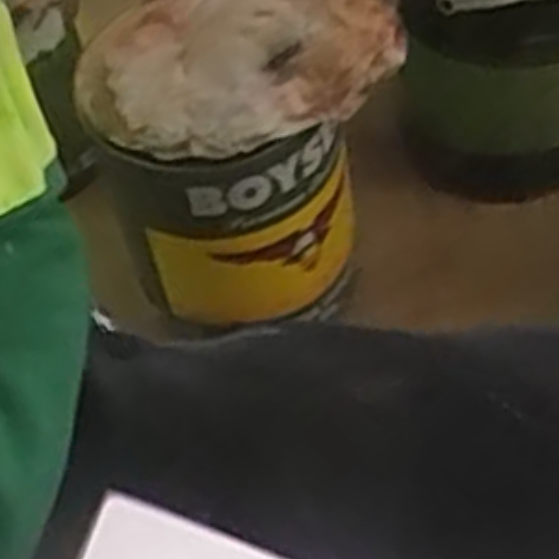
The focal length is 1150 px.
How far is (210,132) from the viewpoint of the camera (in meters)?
0.629

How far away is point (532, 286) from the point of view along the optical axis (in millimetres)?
863

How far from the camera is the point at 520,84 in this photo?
898 millimetres

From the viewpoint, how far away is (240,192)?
26.52 inches

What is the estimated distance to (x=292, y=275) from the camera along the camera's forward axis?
2.451ft

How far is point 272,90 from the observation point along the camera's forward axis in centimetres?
62.8

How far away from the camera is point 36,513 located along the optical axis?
31.8cm

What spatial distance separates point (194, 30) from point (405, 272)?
0.327 m

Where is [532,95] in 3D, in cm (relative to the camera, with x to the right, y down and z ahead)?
(19.7, -14.3, 89.8)

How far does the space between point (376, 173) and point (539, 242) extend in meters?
0.147

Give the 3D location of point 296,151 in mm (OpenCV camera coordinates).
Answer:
(10, -74, 670)

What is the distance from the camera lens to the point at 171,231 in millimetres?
699

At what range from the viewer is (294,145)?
670 mm

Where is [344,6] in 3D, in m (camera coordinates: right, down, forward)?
(0.037, -0.153, 0.653)

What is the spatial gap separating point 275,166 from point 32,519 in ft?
1.256
